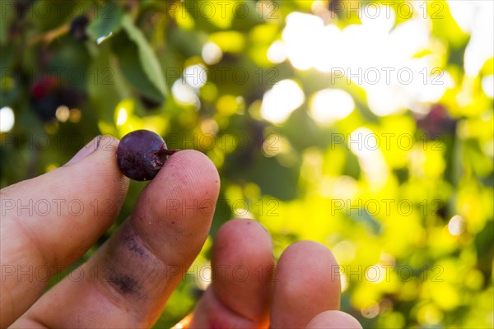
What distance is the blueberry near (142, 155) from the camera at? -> about 8.2 in
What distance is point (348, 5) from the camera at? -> about 11.7 in
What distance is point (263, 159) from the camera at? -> about 11.2 in
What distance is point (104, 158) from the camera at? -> about 8.1 in
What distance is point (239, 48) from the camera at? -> about 11.7 in
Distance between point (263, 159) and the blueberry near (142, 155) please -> about 3.2 in
